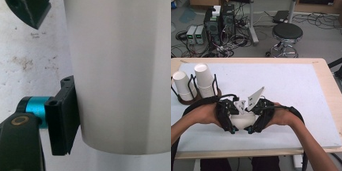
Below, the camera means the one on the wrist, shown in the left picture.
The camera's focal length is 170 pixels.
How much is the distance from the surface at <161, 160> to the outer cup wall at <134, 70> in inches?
6.0 inches
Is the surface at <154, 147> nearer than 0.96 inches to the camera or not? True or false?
False
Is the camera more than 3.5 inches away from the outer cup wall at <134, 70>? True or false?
False
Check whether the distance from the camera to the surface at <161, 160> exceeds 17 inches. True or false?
False
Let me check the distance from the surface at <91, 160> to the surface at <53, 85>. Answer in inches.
3.4 inches
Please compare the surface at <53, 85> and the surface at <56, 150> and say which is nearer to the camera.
The surface at <56, 150>
